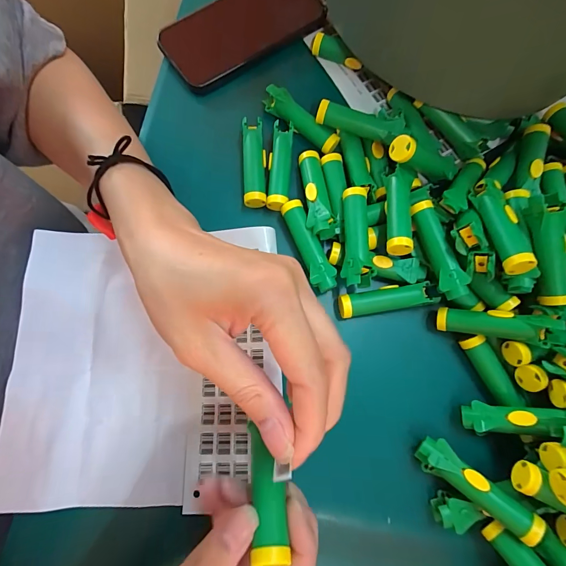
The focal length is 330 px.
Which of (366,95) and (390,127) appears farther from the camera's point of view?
(366,95)

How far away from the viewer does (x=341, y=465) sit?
0.286 metres

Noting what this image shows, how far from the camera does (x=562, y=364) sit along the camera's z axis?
9.29 inches

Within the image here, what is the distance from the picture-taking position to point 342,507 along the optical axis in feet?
0.901

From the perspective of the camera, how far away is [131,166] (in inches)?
7.79

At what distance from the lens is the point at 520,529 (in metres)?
0.217

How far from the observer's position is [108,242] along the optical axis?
0.288m

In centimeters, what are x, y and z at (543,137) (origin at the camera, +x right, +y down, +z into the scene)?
(22.4, -12.5, 28.7)

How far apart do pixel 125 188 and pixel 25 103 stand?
0.128 metres

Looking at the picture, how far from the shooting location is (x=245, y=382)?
151 millimetres

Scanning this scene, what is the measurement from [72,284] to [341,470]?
0.273 m

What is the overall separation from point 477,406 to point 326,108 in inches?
10.72

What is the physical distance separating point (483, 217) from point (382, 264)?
0.085 metres

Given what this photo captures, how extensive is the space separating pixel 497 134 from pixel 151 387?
0.383 metres

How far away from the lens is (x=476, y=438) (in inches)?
10.46

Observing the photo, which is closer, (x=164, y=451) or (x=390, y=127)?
(x=164, y=451)

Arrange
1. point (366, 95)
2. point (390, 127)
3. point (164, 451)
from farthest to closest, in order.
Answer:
point (366, 95), point (390, 127), point (164, 451)

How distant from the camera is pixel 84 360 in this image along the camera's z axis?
26.3 centimetres

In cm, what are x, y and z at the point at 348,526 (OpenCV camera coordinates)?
(5.3, 19.8, 27.1)

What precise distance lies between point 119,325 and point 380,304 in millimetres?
213

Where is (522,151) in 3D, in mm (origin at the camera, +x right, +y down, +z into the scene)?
(211, -115, 294)

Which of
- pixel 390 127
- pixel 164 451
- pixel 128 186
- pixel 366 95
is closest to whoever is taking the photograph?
pixel 128 186
